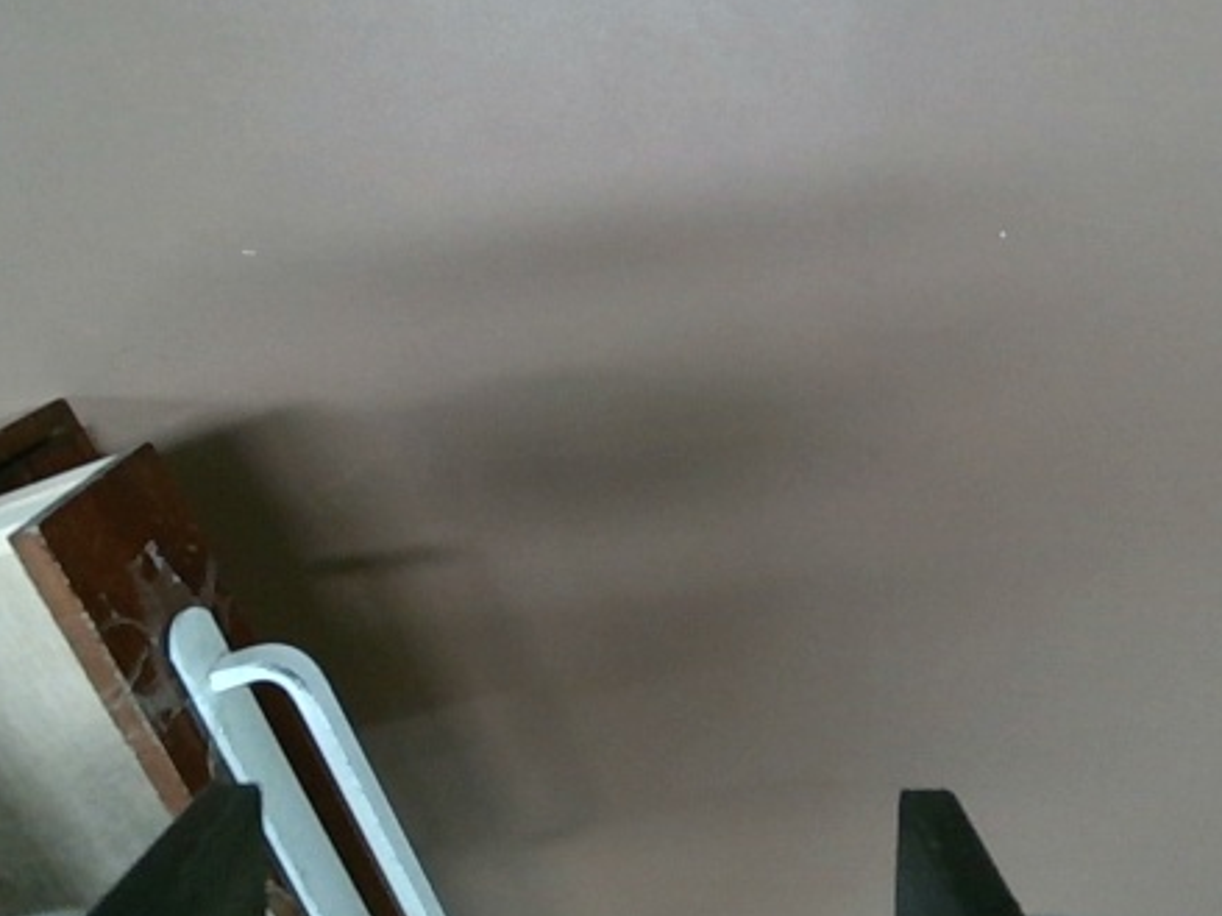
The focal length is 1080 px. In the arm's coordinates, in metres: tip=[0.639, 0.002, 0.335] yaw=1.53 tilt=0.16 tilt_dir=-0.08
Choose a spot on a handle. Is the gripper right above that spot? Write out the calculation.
Handle: pixel (324, 819)
Going straight down, the gripper lands at: (624, 284)
Error right in the image ≈ -0.118 m
Error up in the image ≈ -0.187 m
Image right, in the arm's axes = (cos(yaw), sin(yaw)) = (cos(1.53), sin(1.53)) = (0.041, 0.999)
Image up, in the arm's axes = (-sin(yaw), cos(yaw)) = (-0.999, 0.041)
Move = error right × image right + error up × image up = -0.118 × (0.041, 0.999) + (-0.187) × (-0.999, 0.041) = (0.182, -0.126) m
Goal = tip + move = (0.639, 0.002) + (0.182, -0.126) = (0.821, -0.124) m
Distance to move = √(0.182² + (-0.126)²) = 0.221 m
Lined up (within 0.02 m)? 0.221 ≥ 0.02, so no
